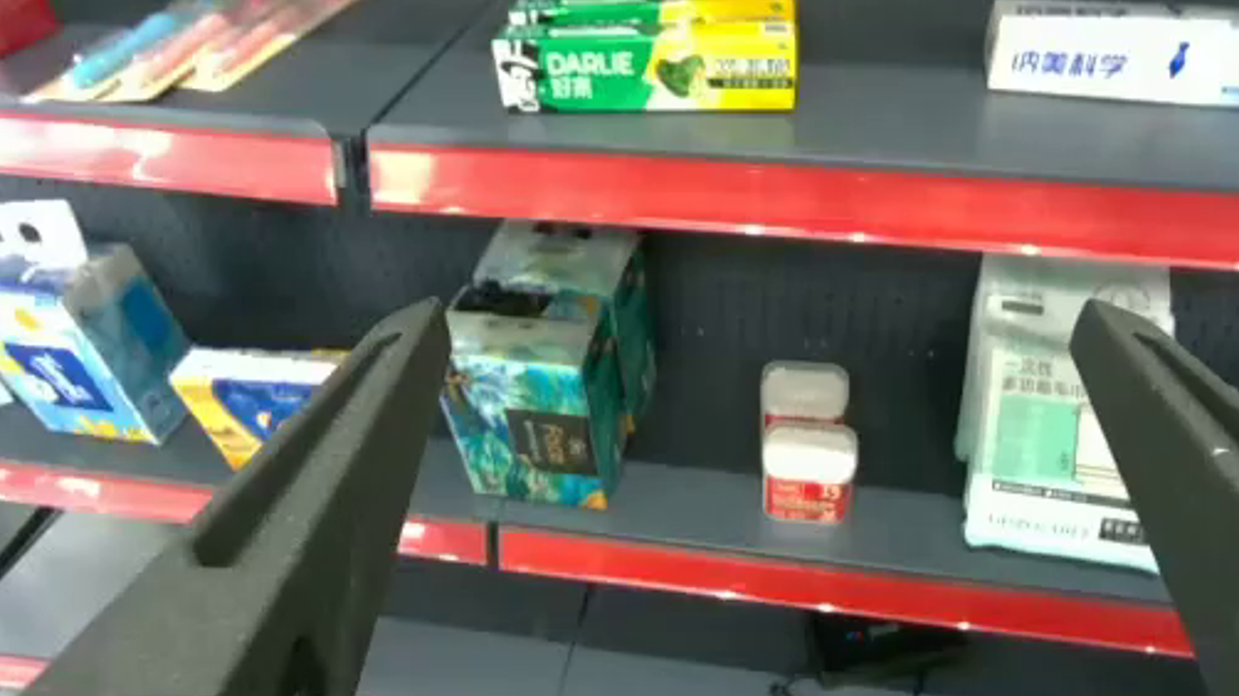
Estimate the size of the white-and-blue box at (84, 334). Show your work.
Physical span ≈ 18.7 cm
Edge pixels: (15, 391), (151, 281)
Span in pixels = √((151 − 15)² + (391 − 281)²) = 175 px
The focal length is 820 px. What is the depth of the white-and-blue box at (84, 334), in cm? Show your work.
Distance = focal length × physical span ÷ span in pixels = 820 × 18.7 ÷ 175 = 87.6 cm
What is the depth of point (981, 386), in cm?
76.3
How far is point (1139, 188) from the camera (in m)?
0.417
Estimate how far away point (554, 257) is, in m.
0.754
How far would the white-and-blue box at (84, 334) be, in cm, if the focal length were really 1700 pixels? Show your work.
Distance = focal length × physical span ÷ span in pixels = 1700 × 18.7 ÷ 175 = 181.7 cm
